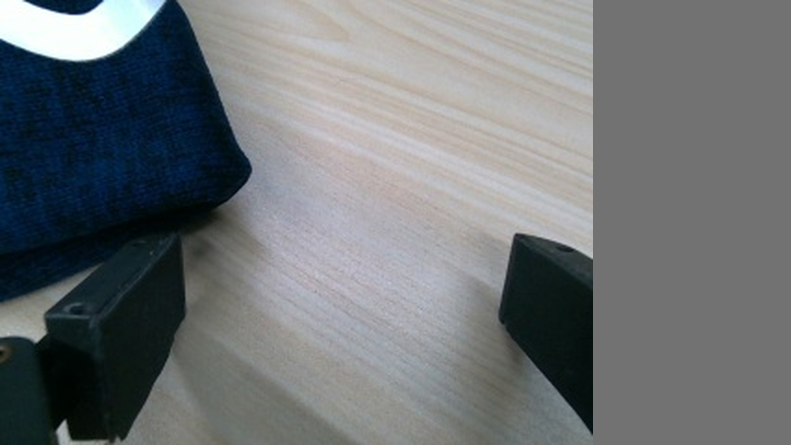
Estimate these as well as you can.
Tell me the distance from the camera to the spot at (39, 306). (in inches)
It's 4.1 inches away.

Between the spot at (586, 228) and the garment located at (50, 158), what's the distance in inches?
I get 6.1 inches.

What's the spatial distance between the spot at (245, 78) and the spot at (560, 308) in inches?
The distance is about 4.7 inches.

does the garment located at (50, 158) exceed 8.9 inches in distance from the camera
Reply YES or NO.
NO

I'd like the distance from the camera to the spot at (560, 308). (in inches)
It's about 2.8 inches away.

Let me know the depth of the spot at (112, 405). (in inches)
It's 2.4 inches away.

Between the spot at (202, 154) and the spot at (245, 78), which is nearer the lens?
The spot at (202, 154) is in front.

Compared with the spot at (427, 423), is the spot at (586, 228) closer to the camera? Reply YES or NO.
NO

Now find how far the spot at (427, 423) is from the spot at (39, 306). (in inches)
Estimated: 4.0 inches.

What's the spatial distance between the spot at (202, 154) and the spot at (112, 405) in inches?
That's roughly 2.7 inches.

